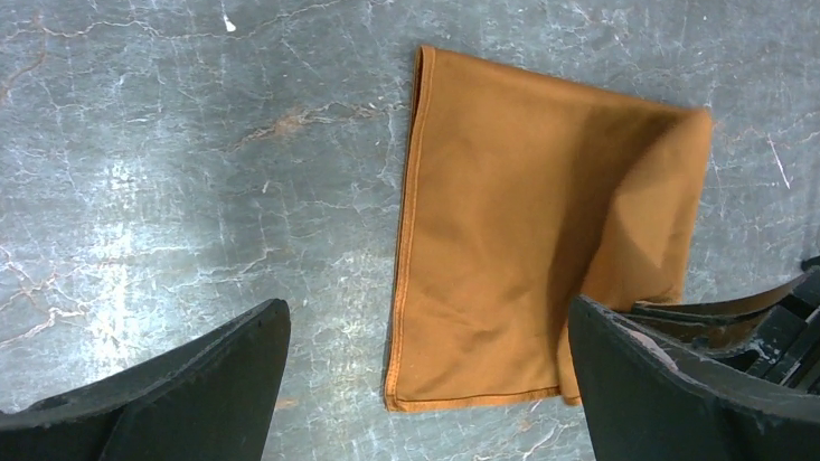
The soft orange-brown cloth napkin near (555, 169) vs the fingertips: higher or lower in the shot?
higher

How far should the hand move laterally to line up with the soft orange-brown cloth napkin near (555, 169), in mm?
93 right

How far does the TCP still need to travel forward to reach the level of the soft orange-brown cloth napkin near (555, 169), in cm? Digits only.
18.8

